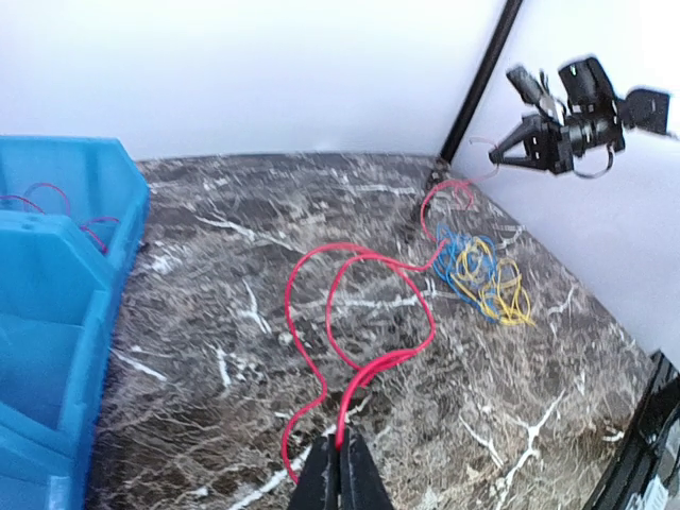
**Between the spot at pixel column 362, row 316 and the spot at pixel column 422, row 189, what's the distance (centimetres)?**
That's roughly 38.3 cm.

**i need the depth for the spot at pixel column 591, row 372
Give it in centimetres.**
Depth: 42.4 cm.

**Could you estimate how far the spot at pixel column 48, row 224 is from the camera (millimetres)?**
About 217 mm from the camera.

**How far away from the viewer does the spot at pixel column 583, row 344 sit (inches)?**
Approximately 18.5 in.

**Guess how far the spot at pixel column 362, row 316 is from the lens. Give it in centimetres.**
It's about 40.0 cm away.

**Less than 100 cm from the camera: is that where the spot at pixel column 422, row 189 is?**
yes

